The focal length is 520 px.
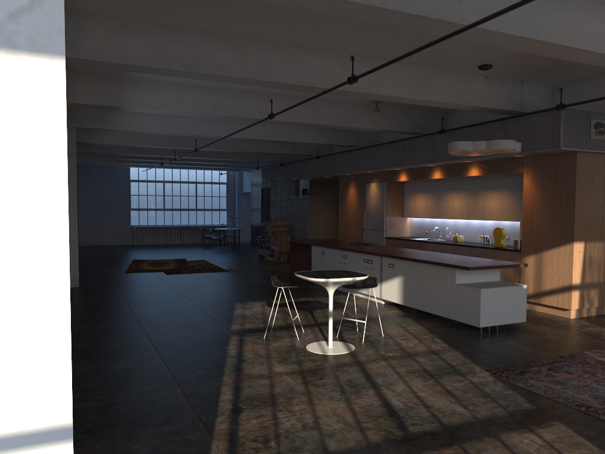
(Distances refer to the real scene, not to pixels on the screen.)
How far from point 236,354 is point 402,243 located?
7163mm

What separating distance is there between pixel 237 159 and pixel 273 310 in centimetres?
1070

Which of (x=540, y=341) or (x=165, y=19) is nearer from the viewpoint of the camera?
(x=165, y=19)

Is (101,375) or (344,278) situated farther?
(344,278)

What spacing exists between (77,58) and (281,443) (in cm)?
486

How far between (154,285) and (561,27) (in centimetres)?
959

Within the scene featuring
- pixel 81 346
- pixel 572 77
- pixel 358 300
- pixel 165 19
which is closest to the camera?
pixel 165 19

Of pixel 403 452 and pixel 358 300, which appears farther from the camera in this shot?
pixel 358 300

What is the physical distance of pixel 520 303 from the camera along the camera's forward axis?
7712mm

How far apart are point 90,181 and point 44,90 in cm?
2472

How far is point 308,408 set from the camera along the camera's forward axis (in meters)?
4.66

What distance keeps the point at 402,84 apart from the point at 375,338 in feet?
12.5

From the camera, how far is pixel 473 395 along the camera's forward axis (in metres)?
5.01

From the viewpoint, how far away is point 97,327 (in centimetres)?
771

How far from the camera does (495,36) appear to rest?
16.8 ft

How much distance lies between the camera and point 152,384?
5244mm

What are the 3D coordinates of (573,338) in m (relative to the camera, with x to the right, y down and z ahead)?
(3.45, 1.38, 7.25)

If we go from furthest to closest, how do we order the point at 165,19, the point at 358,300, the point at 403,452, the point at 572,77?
the point at 358,300, the point at 572,77, the point at 165,19, the point at 403,452

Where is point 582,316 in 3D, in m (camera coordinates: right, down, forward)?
(4.28, 1.30, 8.68)

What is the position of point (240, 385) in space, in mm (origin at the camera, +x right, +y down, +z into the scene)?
(-841, 1470, 5245)

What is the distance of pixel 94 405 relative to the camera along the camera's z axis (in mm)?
4687

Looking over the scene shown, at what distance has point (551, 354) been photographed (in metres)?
6.44

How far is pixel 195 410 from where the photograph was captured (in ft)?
15.0
